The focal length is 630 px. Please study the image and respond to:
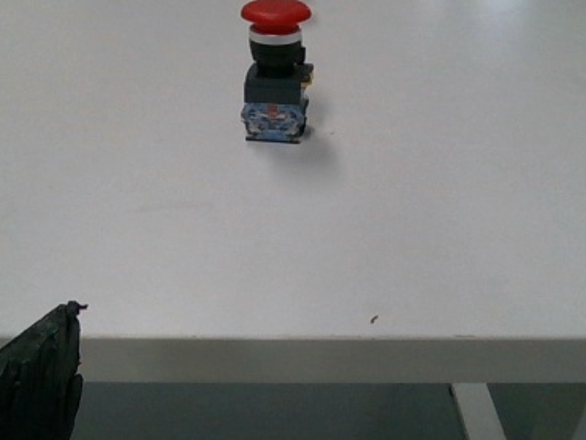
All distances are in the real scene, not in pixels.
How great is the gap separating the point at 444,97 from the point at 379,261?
197mm

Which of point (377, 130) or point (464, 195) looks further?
point (377, 130)

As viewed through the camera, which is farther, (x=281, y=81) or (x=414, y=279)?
(x=281, y=81)

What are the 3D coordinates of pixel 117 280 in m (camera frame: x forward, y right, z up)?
(0.266, -0.074, -0.026)

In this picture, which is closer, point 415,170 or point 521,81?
point 415,170

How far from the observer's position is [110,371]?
247 mm

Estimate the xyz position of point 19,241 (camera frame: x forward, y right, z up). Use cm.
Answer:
(28.9, -12.6, -1.0)

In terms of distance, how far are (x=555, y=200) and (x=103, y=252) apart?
0.227 meters

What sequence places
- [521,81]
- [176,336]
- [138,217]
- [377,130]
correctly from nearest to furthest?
[176,336] → [138,217] → [377,130] → [521,81]

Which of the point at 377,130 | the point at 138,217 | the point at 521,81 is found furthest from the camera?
the point at 521,81

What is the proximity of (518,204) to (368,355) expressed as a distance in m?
0.131

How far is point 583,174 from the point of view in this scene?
351 mm

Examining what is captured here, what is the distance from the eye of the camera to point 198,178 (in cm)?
33.7

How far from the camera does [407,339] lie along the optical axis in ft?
0.797

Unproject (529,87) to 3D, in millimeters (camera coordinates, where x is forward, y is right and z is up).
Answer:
(455, 172, 96)

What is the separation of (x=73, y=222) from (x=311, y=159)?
133mm

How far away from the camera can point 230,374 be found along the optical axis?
0.248 meters

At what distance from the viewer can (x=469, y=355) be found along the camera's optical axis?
0.246 metres

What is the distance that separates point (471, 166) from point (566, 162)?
0.057m

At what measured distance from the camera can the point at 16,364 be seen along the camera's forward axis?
0.081 m

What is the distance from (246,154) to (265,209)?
0.189 feet

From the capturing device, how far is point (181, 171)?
13.49 inches

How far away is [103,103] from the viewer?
0.415 m
